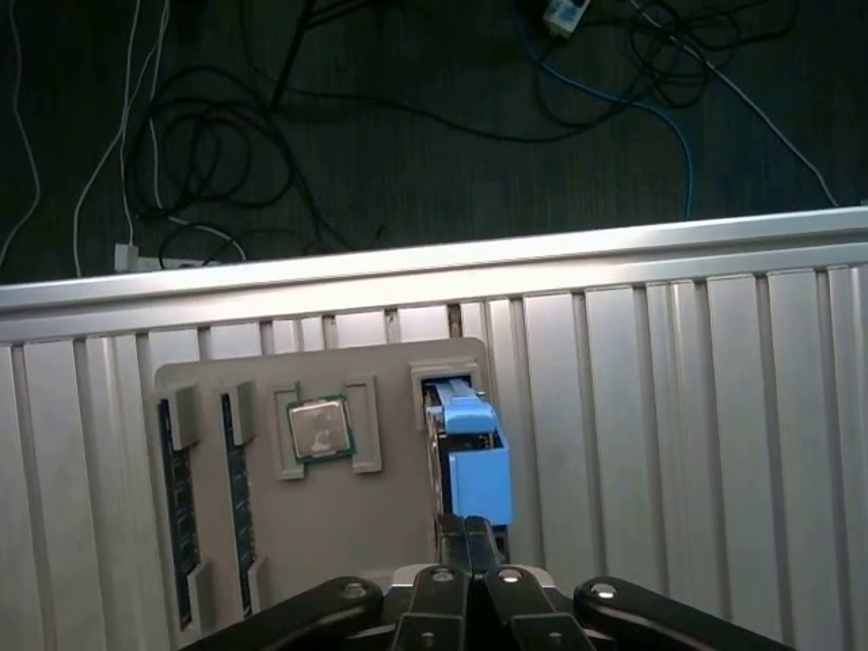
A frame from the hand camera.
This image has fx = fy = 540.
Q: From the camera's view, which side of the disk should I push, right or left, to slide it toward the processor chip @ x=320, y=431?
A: Right
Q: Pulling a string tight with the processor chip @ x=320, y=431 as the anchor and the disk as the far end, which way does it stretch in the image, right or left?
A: Right
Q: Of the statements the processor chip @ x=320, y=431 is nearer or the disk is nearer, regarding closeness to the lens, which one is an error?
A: The processor chip is nearer
